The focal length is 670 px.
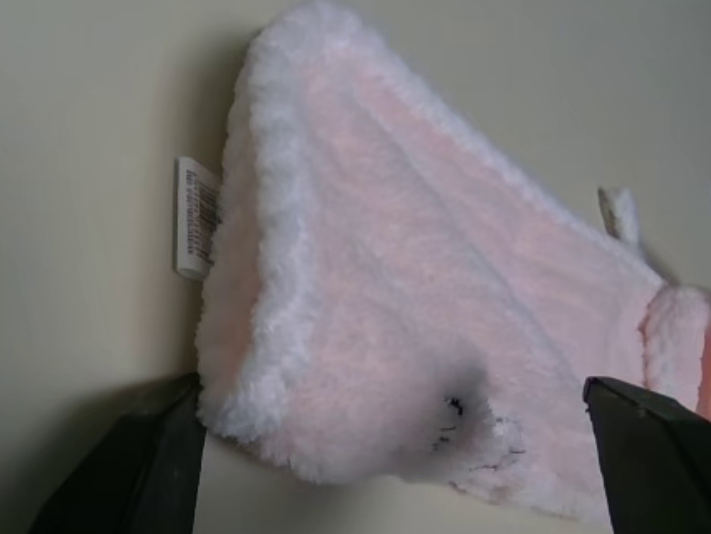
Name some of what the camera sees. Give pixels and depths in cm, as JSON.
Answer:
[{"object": "small white label", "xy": [197, 217], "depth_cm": 13.1}]

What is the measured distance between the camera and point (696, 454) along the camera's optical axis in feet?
0.293

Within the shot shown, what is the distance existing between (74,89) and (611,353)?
0.196 metres

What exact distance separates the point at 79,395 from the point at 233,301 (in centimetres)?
2.9

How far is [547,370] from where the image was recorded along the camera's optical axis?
0.180m

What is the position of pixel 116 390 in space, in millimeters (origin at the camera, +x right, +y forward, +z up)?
(-40, 108, -21)

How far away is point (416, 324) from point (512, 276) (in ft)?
0.203

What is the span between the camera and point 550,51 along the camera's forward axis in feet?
1.019

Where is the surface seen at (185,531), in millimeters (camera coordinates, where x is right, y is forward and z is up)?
(-27, 100, -42)

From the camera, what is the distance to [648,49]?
0.465m

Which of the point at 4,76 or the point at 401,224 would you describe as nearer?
the point at 4,76

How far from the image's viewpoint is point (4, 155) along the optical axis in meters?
0.105

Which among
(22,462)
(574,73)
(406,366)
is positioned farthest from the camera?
(574,73)

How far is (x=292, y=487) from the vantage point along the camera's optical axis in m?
0.133

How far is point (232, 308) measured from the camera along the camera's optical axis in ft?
0.370

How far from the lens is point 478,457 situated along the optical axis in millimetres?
150

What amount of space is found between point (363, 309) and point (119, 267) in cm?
4.6

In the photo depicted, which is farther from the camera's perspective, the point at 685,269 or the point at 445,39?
the point at 685,269
